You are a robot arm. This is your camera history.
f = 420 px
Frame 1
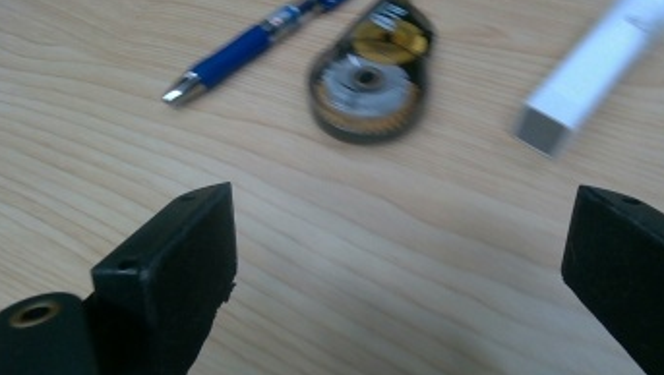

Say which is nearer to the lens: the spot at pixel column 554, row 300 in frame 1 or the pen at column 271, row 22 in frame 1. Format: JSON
{"value": "spot at pixel column 554, row 300 in frame 1"}
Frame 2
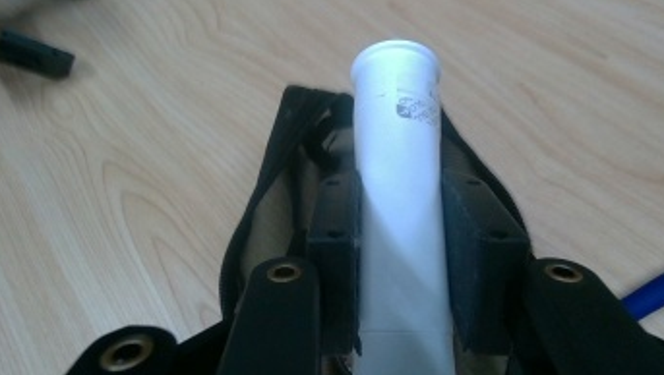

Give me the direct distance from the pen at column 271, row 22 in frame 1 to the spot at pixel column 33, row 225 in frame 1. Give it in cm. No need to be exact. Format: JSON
{"value_cm": 13}
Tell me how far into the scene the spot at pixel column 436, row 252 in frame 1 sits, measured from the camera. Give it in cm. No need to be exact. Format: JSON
{"value_cm": 14}
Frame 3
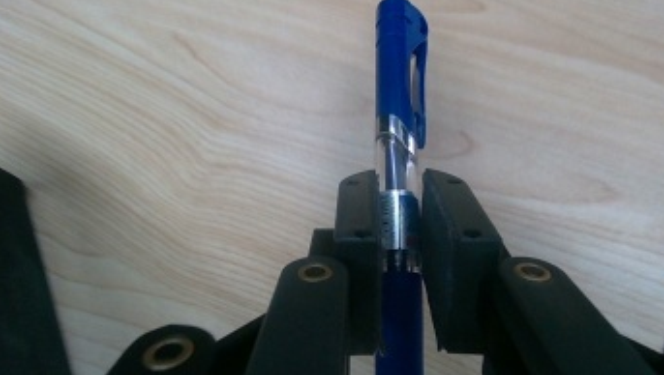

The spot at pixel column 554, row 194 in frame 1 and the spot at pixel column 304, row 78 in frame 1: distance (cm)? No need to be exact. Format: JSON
{"value_cm": 11}
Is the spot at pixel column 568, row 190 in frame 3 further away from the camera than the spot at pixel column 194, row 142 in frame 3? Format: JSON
{"value": false}
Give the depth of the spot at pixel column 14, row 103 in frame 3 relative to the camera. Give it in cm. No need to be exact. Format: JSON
{"value_cm": 19}
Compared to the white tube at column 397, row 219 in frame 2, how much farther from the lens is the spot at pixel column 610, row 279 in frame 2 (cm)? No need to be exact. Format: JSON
{"value_cm": 10}
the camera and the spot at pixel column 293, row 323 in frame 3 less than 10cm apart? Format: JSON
{"value": true}
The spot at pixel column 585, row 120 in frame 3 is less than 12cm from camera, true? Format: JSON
{"value": false}
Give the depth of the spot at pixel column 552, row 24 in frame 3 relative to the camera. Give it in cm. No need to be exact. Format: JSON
{"value_cm": 17}
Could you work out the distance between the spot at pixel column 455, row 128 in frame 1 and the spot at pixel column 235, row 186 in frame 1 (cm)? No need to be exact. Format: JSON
{"value_cm": 9}
